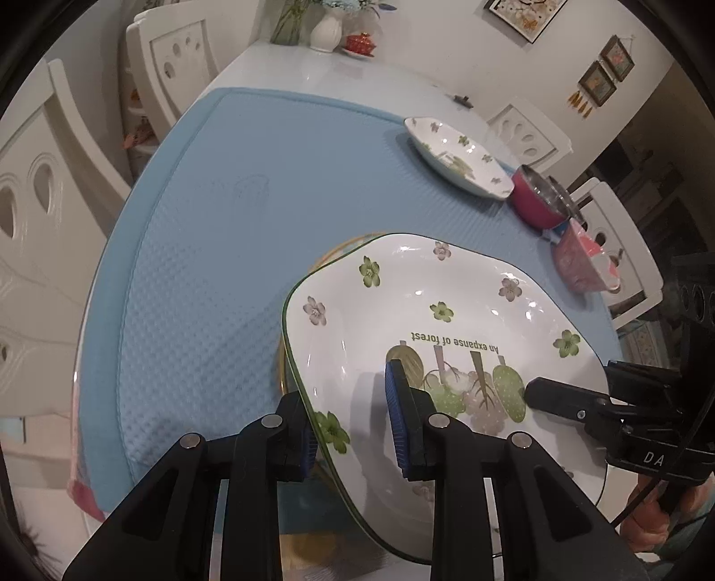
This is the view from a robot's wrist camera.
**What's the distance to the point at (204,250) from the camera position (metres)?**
0.17 m

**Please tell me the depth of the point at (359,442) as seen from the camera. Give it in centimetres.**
10 cm

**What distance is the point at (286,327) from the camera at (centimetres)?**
10 cm

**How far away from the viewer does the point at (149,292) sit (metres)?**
0.14 m

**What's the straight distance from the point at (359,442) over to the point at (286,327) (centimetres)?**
6 cm

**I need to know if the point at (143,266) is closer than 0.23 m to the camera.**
yes

